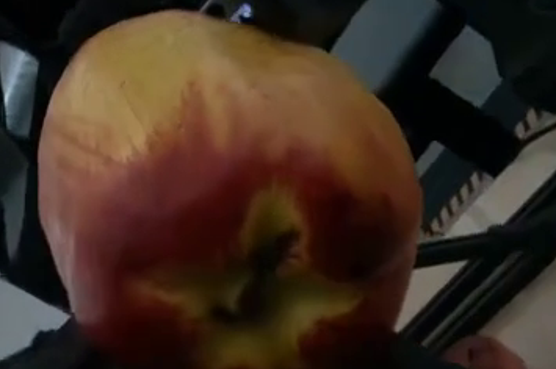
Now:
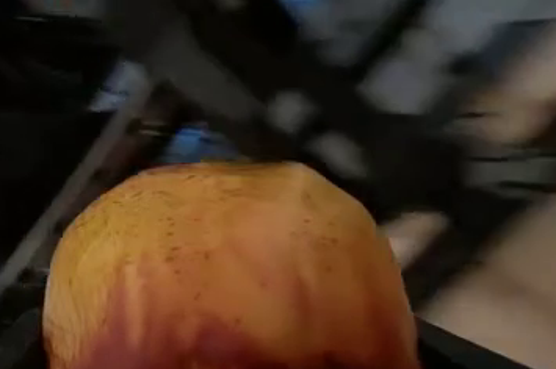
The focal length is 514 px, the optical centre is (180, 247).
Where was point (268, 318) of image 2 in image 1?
moved
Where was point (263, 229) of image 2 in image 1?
moved
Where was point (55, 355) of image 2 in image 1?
on the gripper
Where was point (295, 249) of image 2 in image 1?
moved
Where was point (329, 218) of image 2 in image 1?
moved
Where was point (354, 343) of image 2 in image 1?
on the gripper
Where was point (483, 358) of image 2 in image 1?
on the gripper
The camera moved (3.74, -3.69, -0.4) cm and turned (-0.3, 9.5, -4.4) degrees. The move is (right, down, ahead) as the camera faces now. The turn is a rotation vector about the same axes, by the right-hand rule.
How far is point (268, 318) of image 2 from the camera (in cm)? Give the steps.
Same point in image 1: it moved, so can't triangulate
Estimated depth ≈ 7.1 cm
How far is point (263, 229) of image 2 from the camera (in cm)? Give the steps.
Same point in image 1: it moved, so can't triangulate
Estimated depth ≈ 7.8 cm
